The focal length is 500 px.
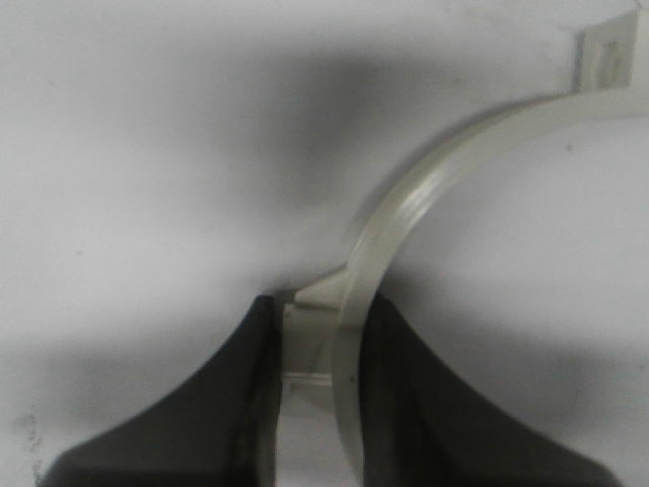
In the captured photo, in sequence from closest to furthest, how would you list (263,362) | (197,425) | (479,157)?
(197,425) → (263,362) → (479,157)

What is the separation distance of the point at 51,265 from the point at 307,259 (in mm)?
60

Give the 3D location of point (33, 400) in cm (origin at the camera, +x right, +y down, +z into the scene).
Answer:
(-7.1, 4.4, 12.3)

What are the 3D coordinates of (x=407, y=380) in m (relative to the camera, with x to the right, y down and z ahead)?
(0.014, 0.027, 0.085)

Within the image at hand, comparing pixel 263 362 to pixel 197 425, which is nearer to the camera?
pixel 197 425

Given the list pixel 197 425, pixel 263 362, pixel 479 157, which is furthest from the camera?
pixel 479 157

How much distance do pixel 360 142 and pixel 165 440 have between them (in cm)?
7.8

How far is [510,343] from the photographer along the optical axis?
0.431 ft

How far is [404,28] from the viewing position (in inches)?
4.58

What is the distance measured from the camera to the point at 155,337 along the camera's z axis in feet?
0.404

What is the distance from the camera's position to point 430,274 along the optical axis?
4.97 inches

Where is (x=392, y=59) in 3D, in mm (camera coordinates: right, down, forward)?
(16, -38, 117)

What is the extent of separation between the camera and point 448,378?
0.086 meters

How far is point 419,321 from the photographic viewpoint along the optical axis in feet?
0.419

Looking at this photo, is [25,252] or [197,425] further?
[25,252]

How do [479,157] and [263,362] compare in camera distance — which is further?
[479,157]

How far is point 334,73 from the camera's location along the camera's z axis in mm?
117

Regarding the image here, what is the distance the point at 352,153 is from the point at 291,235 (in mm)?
25

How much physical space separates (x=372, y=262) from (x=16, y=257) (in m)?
0.083

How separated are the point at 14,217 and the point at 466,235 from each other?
0.108 m

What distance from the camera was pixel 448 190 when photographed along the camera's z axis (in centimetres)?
12.3

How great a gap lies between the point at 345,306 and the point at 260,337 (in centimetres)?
2.4

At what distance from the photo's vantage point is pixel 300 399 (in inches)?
5.04
